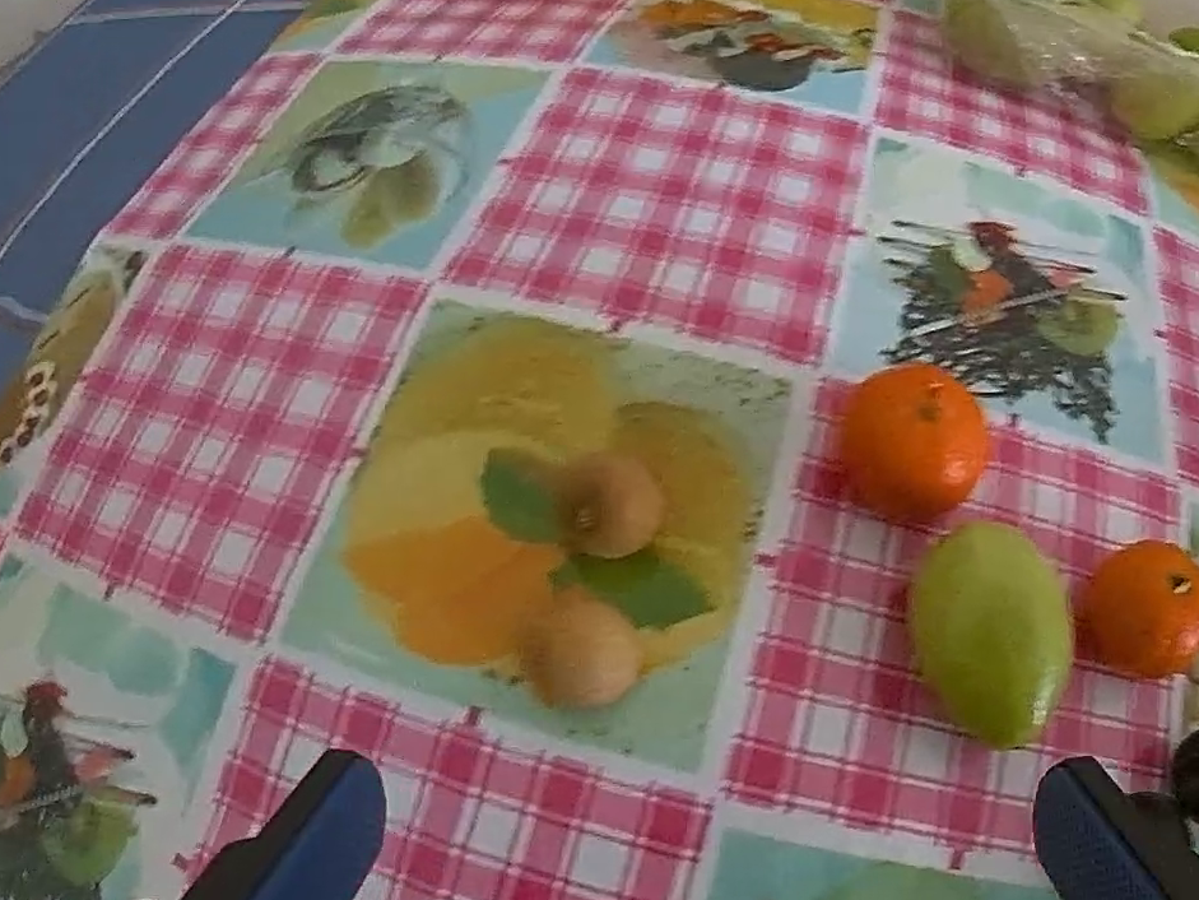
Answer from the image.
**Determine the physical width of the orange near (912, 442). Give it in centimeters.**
approx. 3.7 centimeters

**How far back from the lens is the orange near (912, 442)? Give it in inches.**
approx. 7.1 inches

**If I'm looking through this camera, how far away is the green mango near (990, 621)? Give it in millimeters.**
approx. 161 millimeters

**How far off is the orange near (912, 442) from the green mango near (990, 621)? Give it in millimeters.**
approx. 46 millimeters

